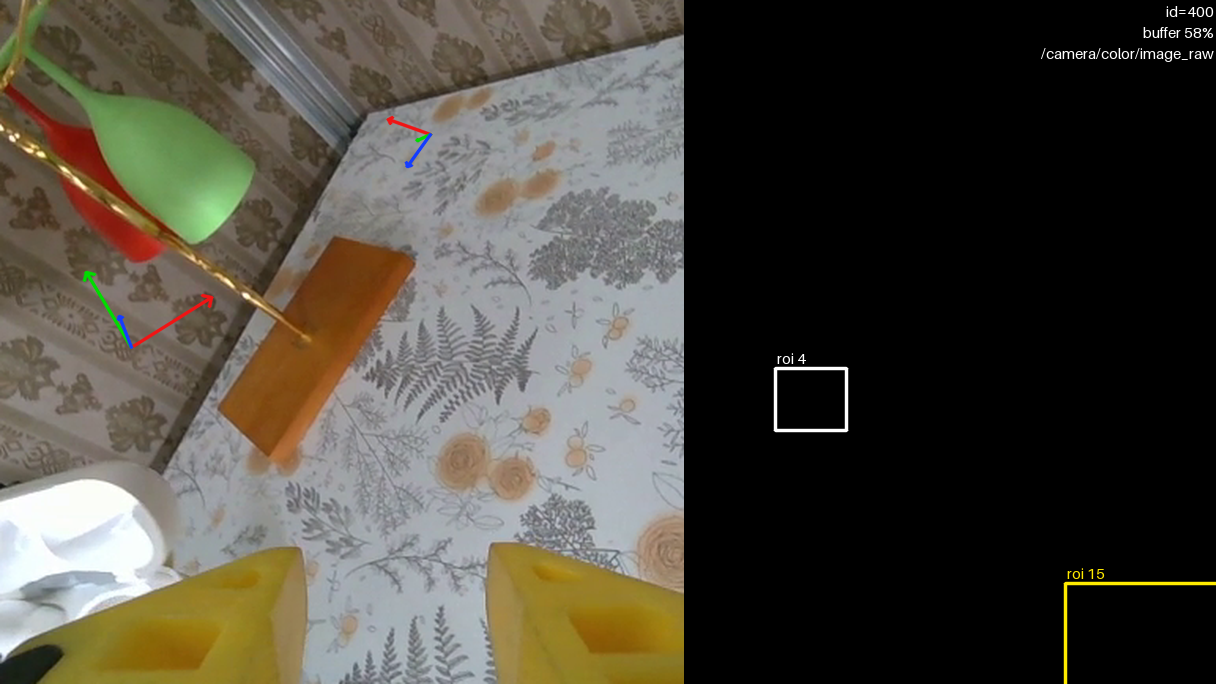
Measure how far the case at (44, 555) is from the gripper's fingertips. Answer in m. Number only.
0.071
